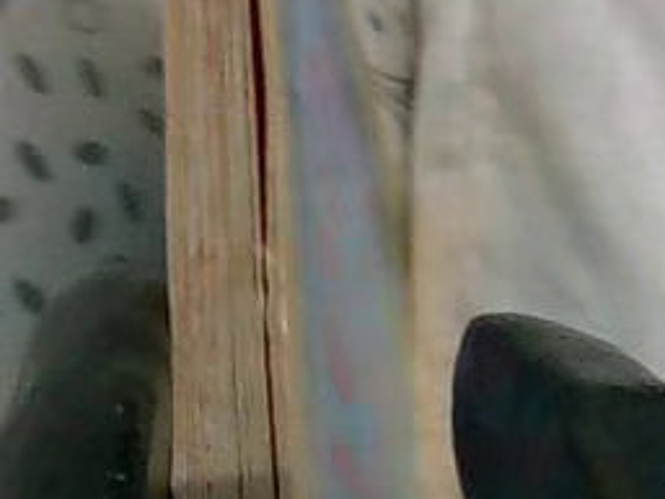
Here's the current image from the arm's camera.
Prompt: Give an estimate of the distance between the board at <249, 303> and pixel <523, 298>. No need to be exact.
Response: 18 centimetres.

Prompt: Give an estimate of the distance between pixel <472, 27> and pixel <218, 445>. No need to be exact.
Response: 24 centimetres.

Prompt: From the camera, how far is the board at <249, 303>? No need to be exact.
Response: 8 centimetres.

Prompt: Can you tell how far pixel <226, 308> is from the camera? No need to be exact.
Response: 8 centimetres.

Prompt: Which is further into the scene, pixel <301, 453> or pixel <523, 298>?
Response: Pixel <523, 298>.

Prompt: From where this photo was taken, how far away is pixel <472, 27>? No need to be exact.
Response: 30 centimetres.

Prompt: Tell me the distance between the camera and pixel <218, 445>. No need to be exact.
Response: 8 centimetres.

